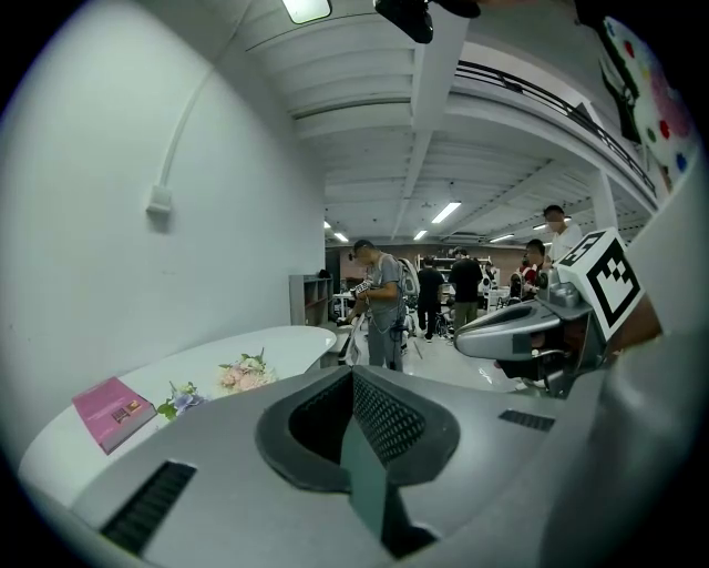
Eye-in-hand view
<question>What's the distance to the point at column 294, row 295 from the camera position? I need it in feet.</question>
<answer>4.3 ft</answer>
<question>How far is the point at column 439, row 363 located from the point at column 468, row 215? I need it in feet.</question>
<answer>12.7 ft</answer>
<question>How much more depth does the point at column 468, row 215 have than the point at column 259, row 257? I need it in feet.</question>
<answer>9.2 ft</answer>
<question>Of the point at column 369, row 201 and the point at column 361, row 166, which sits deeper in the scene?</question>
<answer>The point at column 369, row 201</answer>
